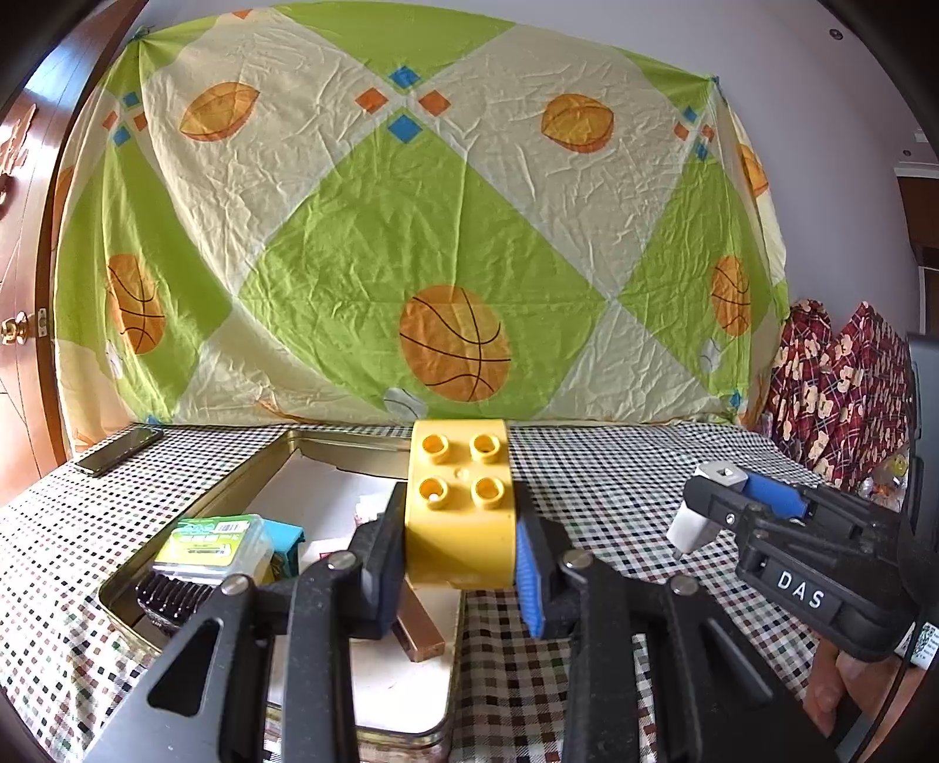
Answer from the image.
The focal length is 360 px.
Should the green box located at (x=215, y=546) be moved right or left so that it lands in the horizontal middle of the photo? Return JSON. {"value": "right"}
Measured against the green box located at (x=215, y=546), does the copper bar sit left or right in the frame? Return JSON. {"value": "right"}
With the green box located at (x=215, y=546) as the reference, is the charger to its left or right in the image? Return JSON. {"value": "right"}
